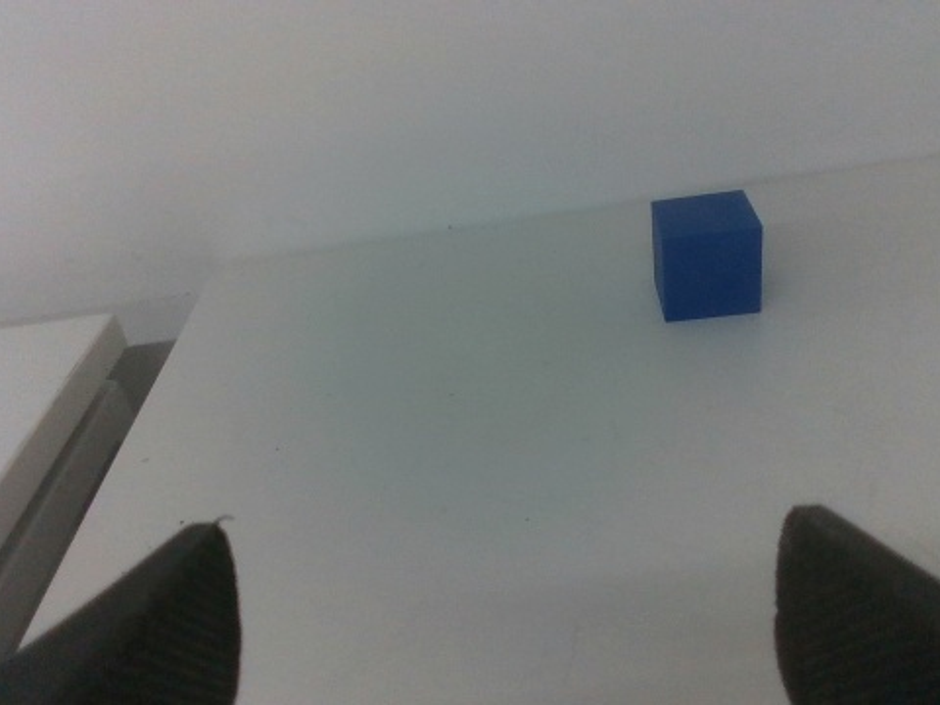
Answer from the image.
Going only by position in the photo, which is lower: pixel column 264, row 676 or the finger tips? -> In the photo, pixel column 264, row 676 appears lower than the finger tips.
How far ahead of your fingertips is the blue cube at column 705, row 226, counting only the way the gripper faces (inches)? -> The blue cube at column 705, row 226 lies ahead of the gripper tips, along the gripper axis, by 13.3 in.
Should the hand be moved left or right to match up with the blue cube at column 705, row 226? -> For alignment with the blue cube at column 705, row 226, the direction of travel is right.
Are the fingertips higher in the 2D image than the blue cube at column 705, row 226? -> No.
